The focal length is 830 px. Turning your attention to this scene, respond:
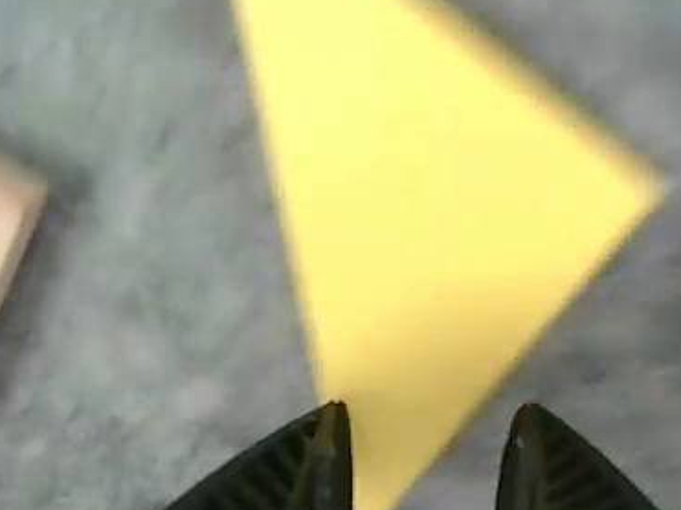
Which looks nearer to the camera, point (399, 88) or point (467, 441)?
point (399, 88)

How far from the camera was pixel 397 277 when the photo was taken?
119 millimetres

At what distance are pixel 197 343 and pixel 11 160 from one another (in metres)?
0.036

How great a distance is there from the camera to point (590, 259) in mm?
114

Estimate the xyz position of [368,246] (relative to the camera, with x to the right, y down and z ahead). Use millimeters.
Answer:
(4, -1, 118)

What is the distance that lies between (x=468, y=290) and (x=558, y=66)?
0.109 ft

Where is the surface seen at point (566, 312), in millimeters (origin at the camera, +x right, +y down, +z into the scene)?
(35, 9, 125)

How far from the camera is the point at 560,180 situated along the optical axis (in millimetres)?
111

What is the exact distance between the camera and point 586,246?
0.114 meters

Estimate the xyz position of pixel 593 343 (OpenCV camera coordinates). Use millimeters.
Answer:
(40, 14, 126)

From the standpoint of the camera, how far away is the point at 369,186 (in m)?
0.115

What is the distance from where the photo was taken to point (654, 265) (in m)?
0.122

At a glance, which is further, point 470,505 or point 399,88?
point 470,505

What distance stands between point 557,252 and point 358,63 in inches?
1.47

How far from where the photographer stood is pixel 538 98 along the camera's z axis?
10.9 cm

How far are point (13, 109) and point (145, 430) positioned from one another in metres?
0.052

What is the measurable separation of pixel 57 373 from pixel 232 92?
0.052m

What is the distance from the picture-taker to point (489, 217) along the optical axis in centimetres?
11.4

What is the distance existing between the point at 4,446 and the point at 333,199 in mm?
67

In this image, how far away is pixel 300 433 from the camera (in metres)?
0.113

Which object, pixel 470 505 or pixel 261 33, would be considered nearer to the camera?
pixel 261 33
